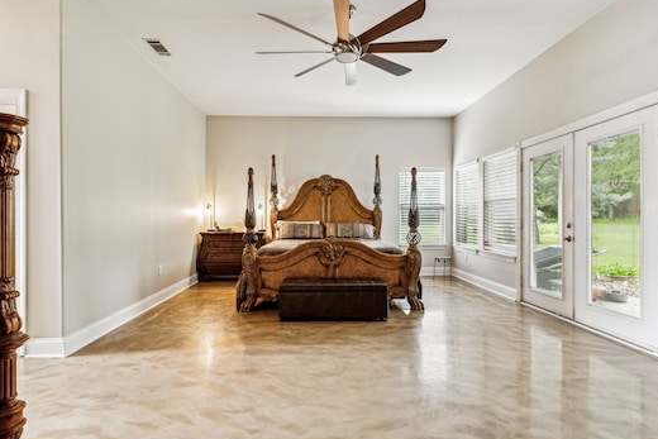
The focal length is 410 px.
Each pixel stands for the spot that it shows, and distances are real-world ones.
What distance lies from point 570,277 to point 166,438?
3998mm

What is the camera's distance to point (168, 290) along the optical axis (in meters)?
5.50

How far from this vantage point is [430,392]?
8.25ft

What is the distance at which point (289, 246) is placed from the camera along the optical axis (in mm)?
5217

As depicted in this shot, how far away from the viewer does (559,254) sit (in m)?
4.46

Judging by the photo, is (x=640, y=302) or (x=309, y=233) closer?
(x=640, y=302)

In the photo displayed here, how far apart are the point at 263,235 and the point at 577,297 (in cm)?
471

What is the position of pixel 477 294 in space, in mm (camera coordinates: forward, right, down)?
(5745, 2055, 1036)

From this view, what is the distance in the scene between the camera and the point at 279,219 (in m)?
7.15

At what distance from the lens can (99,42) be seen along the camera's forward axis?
3.72 metres

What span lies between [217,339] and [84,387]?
47.2 inches

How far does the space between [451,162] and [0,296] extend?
23.2 feet

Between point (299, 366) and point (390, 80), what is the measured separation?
396 cm

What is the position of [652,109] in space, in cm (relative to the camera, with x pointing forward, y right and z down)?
(324, 250, -85)

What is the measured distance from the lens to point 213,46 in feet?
14.5

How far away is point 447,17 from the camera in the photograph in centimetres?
379

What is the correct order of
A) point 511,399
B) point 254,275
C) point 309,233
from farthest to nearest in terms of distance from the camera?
point 309,233
point 254,275
point 511,399

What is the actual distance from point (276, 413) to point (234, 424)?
24 centimetres

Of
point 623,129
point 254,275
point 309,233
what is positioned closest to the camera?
point 623,129

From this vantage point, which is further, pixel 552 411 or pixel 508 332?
pixel 508 332

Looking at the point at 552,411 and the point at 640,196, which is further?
the point at 640,196

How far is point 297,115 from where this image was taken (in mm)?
7399

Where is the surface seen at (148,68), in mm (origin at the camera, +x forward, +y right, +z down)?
(4842, -2125, -1771)
